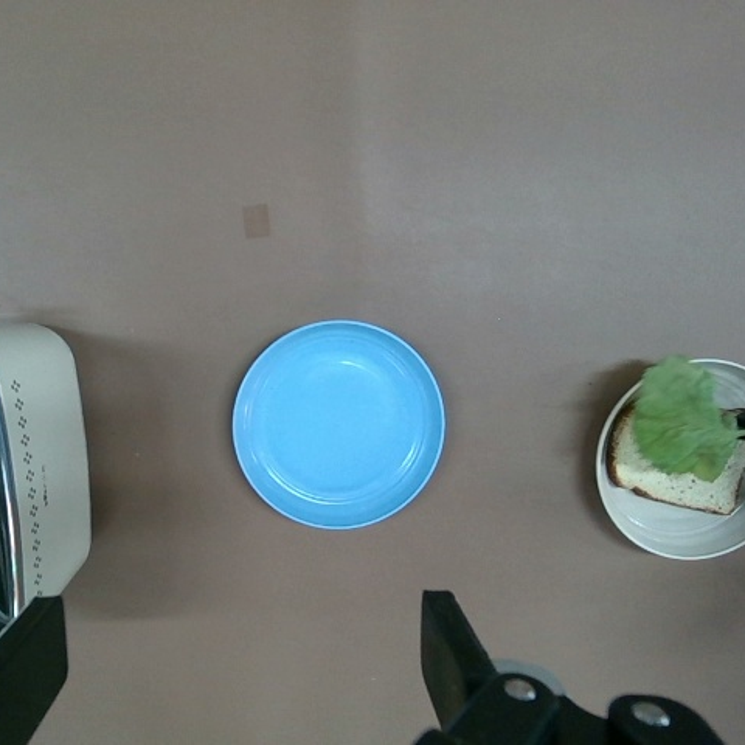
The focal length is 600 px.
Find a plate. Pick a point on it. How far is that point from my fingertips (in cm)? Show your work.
Where the fingertips would meet: pixel (248, 606), depth ≈ 16.4 cm
Plate: pixel (337, 415), depth ≈ 57.9 cm
Forward = object depth - fingertip depth = 57.9 - 16.4 = 41.5 cm
Right of the fingertips ≈ 6.0 cm
Down from the fingertips ≈ -2.8 cm
Total distance = √(forward² + right² + down²) = √(41.5² + 6.0² + (-2.8)²) = 42.0 cm
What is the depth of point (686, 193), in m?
0.568
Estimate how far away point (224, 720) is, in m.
0.617
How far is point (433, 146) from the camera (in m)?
0.558
